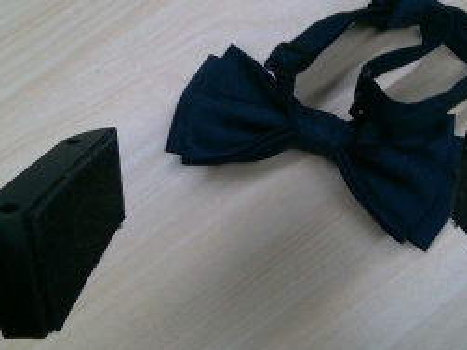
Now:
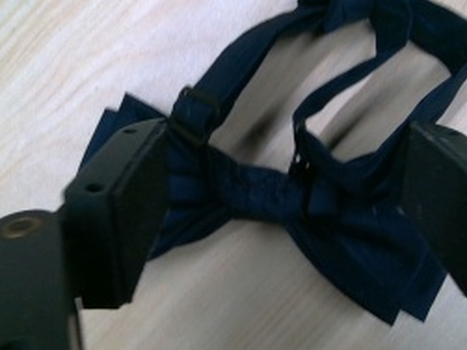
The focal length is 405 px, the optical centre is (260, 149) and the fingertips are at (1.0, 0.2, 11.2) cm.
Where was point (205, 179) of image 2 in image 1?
[283, 109]
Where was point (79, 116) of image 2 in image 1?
[187, 57]
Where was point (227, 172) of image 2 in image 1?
[300, 108]
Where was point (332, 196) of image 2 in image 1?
[376, 135]
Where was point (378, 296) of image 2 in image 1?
[398, 225]
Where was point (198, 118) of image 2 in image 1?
[291, 61]
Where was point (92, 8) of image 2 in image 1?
out of view
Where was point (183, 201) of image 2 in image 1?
[261, 123]
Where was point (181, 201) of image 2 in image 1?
[259, 123]
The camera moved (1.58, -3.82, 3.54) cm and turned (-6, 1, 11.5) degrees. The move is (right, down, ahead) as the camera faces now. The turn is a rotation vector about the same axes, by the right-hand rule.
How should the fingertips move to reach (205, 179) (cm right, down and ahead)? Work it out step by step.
In image 1: (283, 109)
Lens distortion: small
With the camera's turn undone = (283, 109) rotated by (6, -1, -11.5) degrees = (263, 63)
Shift in y = 63 - 179 = -116 px
Pixels from centre = 63 - 149 = -86 px
Depth = (focal length * move down - pixels from centre * move ahead) / shift = (405 * (-3.82) - (-86) * 3.54) / (-116) = (-1547.1 - (-304.44)) / (-116) = -1242.66 / (-116) = 10.7 cm
Right of the camera = (x - centre x) * depth / focal length = (205 - 260) * 10.7 / 405 = -1.5 cm
Down from the camera = (y - centre y) * depth / focal length = (179 - 149) * 10.7 / 405 = 0.8 cm
Offset = (right, down, depth) - fingertips = (-1.5, 0.8, 10.7) - (1.0, 0.2, 11.2) = (-2.5, 0.6, -0.5) cm
If I closed now, would that point be between the fingertips? maybe
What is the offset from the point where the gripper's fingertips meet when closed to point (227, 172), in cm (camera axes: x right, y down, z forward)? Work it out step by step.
In image 1: (300, 108)
Lens distortion: small
With the camera's turn undone = (300, 108) rotated by (6, -1, -11.5) degrees = (280, 58)
Shift in y = 58 - 172 = -114 px
Pixels from centre = 58 - 149 = -91 px
Depth = (focal length * move down - pixels from centre * move ahead) / shift = (405 * (-3.82) - (-91) * 3.54) / (-114) = (-1547.1 - (-322.14)) / (-114) = -1224.96 / (-114) = 10.7 cm
Right of the camera = (x - centre x) * depth / focal length = (227 - 260) * 10.7 / 405 = -0.9 cm
Down from the camera = (y - centre y) * depth / focal length = (172 - 149) * 10.7 / 405 = 0.6 cm
Offset = (right, down, depth) - fingertips = (-0.9, 0.6, 10.7) - (1.0, 0.2, 11.2) = (-1.9, 0.4, -0.5) cm
If I closed now, would that point be between the fingertips? yes
